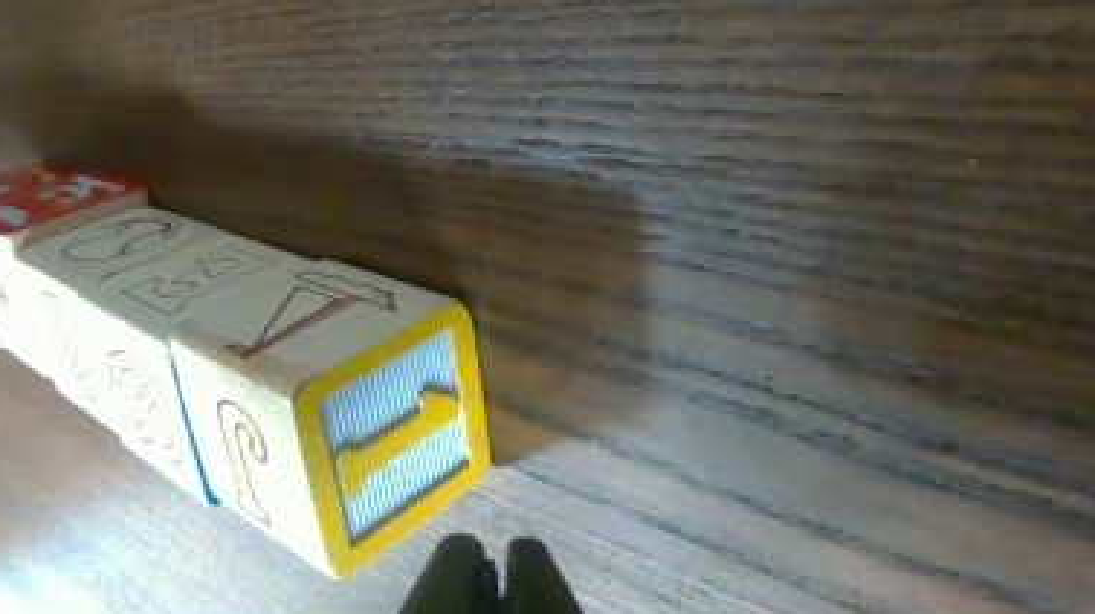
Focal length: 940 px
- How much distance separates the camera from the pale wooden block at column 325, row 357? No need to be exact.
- 12 cm
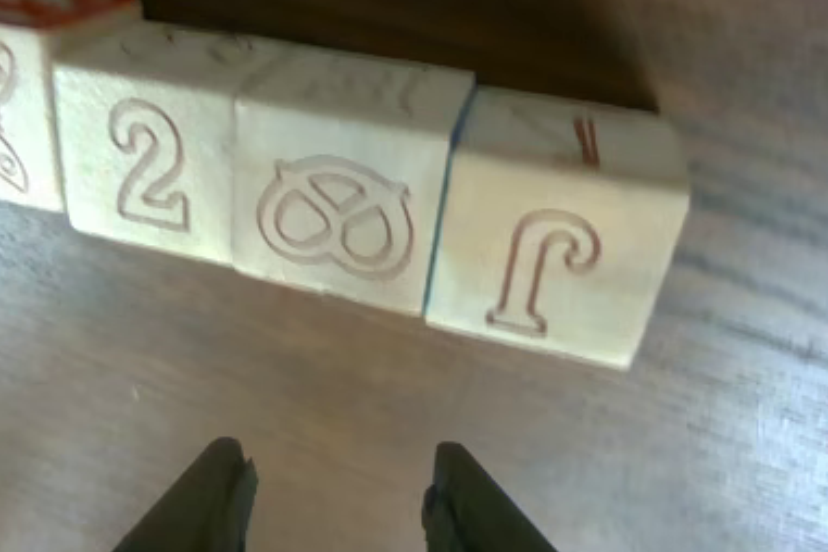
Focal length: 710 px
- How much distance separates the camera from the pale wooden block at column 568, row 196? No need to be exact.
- 9 cm
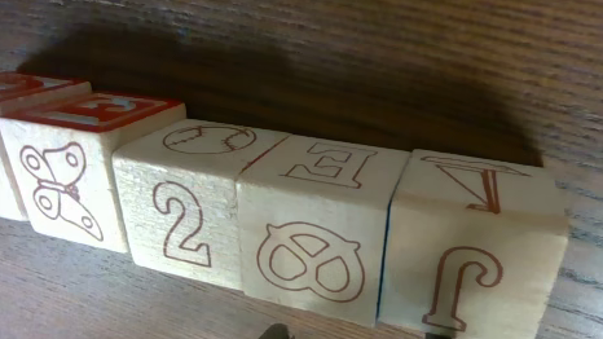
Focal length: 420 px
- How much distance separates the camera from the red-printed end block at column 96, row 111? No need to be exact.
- 10 cm
